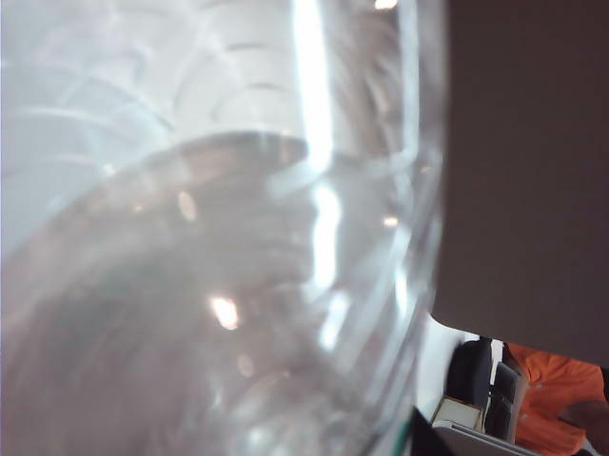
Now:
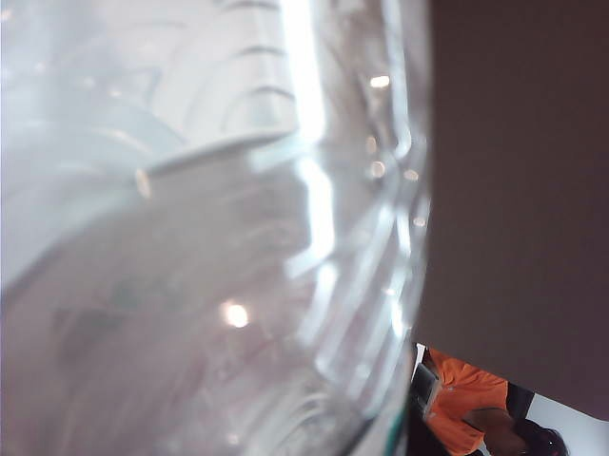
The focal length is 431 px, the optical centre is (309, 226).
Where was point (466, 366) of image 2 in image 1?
[553, 358]
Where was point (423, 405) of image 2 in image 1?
[510, 405]
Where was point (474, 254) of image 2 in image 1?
[519, 237]
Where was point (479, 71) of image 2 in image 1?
[485, 58]
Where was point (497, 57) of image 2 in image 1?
[500, 41]
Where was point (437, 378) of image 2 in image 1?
[520, 375]
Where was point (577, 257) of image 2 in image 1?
out of view
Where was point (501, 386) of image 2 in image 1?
[595, 376]
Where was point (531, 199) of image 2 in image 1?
[565, 171]
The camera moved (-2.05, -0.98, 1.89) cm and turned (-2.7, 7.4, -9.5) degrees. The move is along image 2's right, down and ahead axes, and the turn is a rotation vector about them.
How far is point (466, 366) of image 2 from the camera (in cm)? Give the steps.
In image 1: (553, 358)
Lens distortion: small
Without the rotation = (553, 358) rotated by (2.7, -7.4, 9.5) degrees = (460, 360)
Parallax in x = 460 - 466 = -6 px, too small to triangulate
Depth ≈ 155.9 cm
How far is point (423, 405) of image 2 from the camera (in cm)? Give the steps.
In image 1: (510, 405)
Lens distortion: small
Without the rotation = (510, 405) rotated by (2.7, -7.4, 9.5) degrees = (415, 398)
Parallax in x = 415 - 423 = -8 px, too small to triangulate
Depth ≈ 118.1 cm
